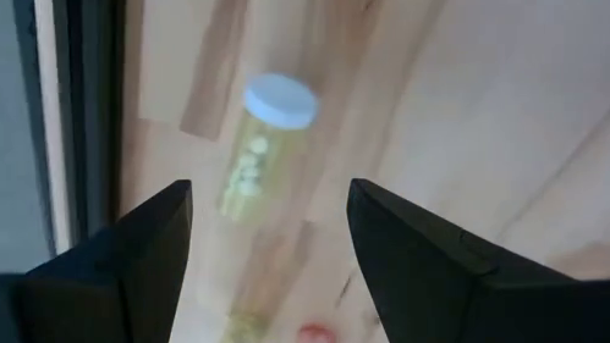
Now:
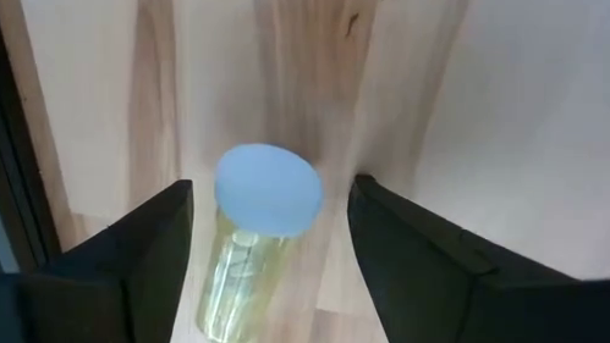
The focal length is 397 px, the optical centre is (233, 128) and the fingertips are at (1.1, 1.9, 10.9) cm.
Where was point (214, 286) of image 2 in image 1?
[230, 184]
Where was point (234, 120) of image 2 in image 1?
[277, 54]
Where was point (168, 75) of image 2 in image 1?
[237, 21]
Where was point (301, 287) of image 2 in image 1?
[295, 202]
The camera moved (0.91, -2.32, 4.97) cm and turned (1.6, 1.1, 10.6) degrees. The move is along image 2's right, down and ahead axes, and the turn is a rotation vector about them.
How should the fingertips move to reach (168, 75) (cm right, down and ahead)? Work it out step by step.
Match in image 1: (237, 21)
Lens distortion: small
Without the rotation = (237, 21) rotated by (-1.6, -1.1, -10.6) degrees = (211, 34)
Shift in x = 211 - 168 = 43 px
Pixels from centre = 211 - 233 = -22 px
Depth = (focal length × move right - pixels from centre × move ahead) / shift = (397 × 0.91 - (-22) × 4.97) / 43 = (361.27 - (-109.34)) / 43 = 470.61 / 43 = 10.9 cm
Right of the camera = (x - centre x) × depth / focal length = (168 - 233) × 10.9 / 397 = -1.8 cm
Down from the camera = (y - centre y) × depth / focal length = (75 - 128) × 10.9 / 397 = -1.5 cm
From the fingertips = (right, down, depth) - fingertips = (-1.8, -1.5, 10.9) - (1.1, 1.9, 10.9) = (-2.9, -3.4, 0.0) cm
Between the fingers? no
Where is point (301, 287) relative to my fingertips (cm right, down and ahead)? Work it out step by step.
Match in image 1: (295, 202)
Lens distortion: small
Without the rotation = (295, 202) rotated by (-1.6, -1.1, -10.6) degrees = (301, 201)
Shift in y = 201 - 287 = -86 px
Pixels from centre = 201 - 128 = 73 px
Depth = (focal length × move down - pixels from centre × move ahead) / shift = (397 × (-2.32) - 73 × 4.97) / (-86) = (-921.04 - 362.81) / (-86) = -1283.85 / (-86) = 14.9 cm
Right of the camera = (x - centre x) × depth / focal length = (301 - 233) × 14.9 / 397 = 2.6 cm
Down from the camera = (y - centre y) × depth / focal length = (287 - 128) × 14.9 / 397 = 6.0 cm
From the fingertips = (right, down, depth) - fingertips = (2.6, 6.0, 14.9) - (1.1, 1.9, 10.9) = (1.5, 4.1, 4.0) cm
Between the fingers? no
